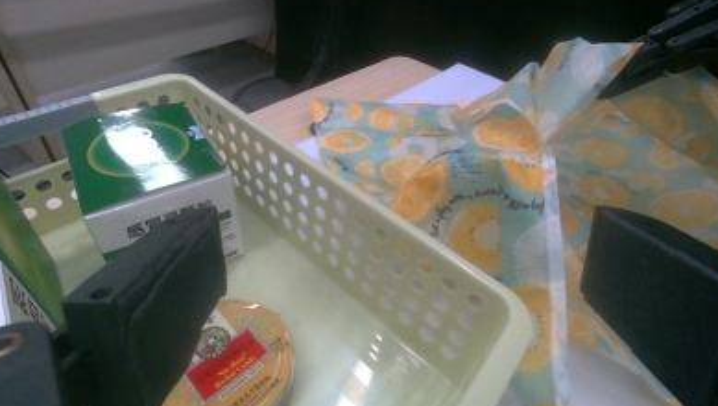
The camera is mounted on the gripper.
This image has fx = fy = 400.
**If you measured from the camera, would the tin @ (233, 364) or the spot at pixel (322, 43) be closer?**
The tin @ (233, 364).

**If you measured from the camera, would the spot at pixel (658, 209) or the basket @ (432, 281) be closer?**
The basket @ (432, 281).

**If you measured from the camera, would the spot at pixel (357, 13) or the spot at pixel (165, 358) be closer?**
The spot at pixel (165, 358).

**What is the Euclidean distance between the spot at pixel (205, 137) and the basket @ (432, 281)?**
16.4 cm.

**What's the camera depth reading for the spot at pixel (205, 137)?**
25.3 cm.

